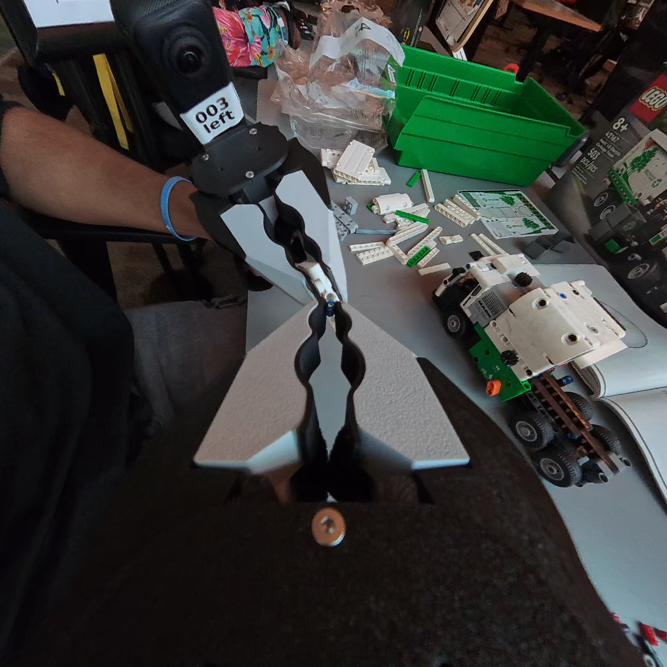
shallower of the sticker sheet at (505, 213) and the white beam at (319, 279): the white beam
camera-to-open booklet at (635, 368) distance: 30.7 centimetres
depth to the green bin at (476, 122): 41.7 centimetres
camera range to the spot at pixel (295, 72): 50.9 centimetres
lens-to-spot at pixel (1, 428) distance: 20.5 centimetres
